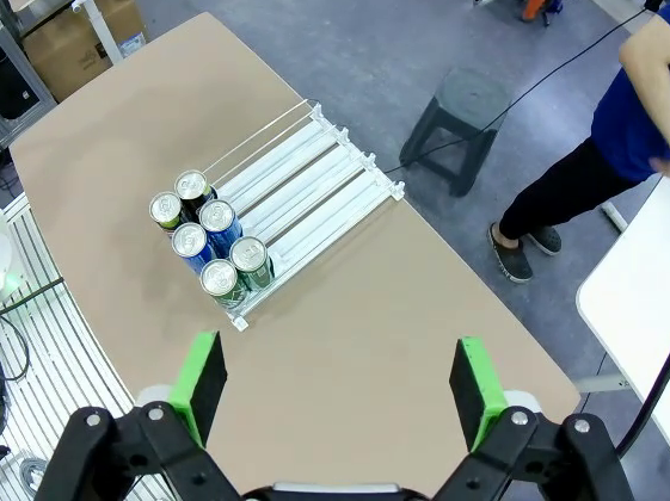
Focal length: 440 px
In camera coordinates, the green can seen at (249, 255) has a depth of 23.3 in.
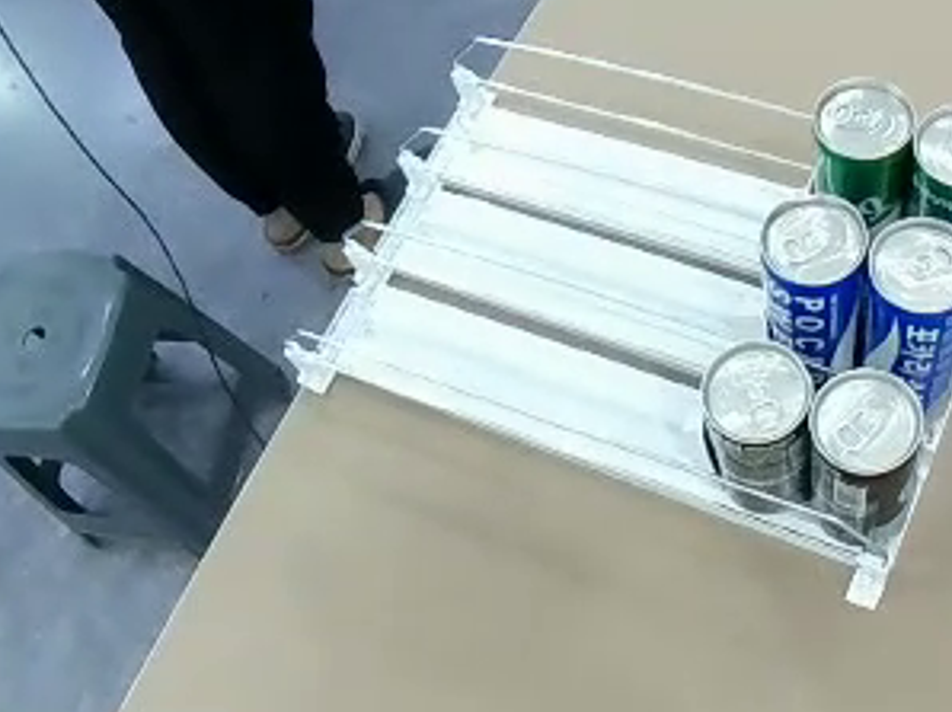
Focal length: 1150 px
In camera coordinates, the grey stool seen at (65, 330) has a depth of 54.2 in.
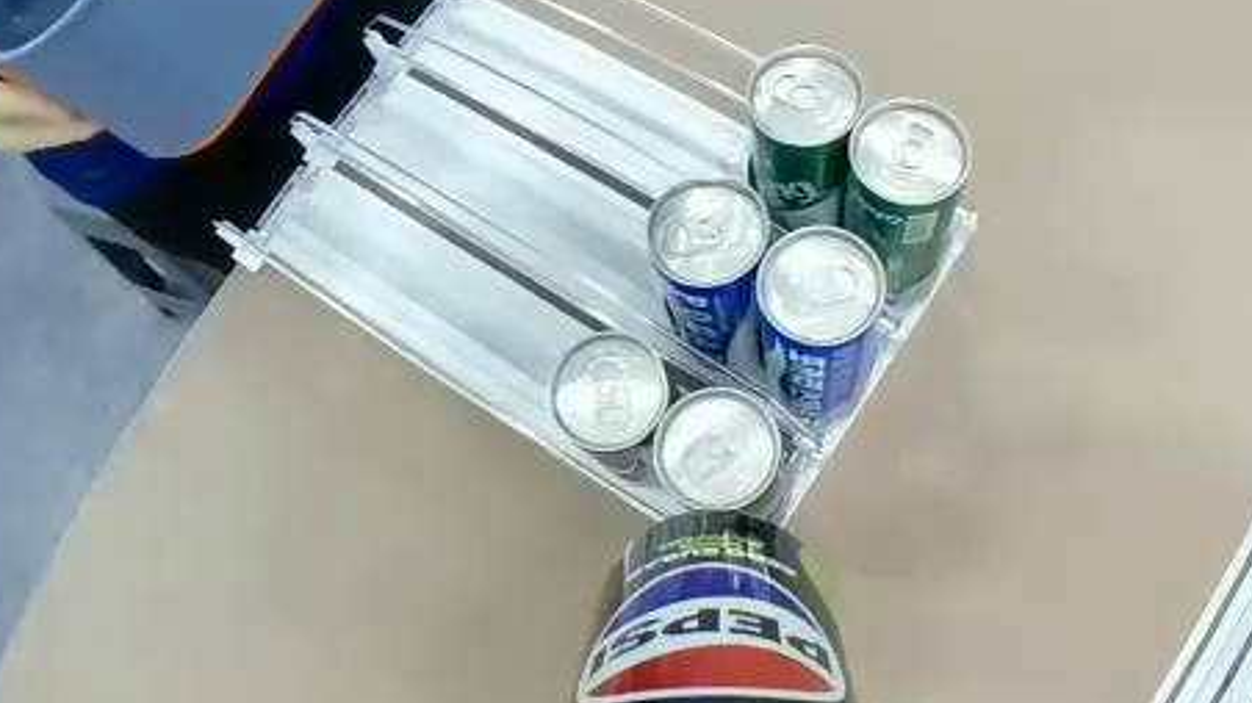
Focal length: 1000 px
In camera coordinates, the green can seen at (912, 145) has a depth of 15.9 in.
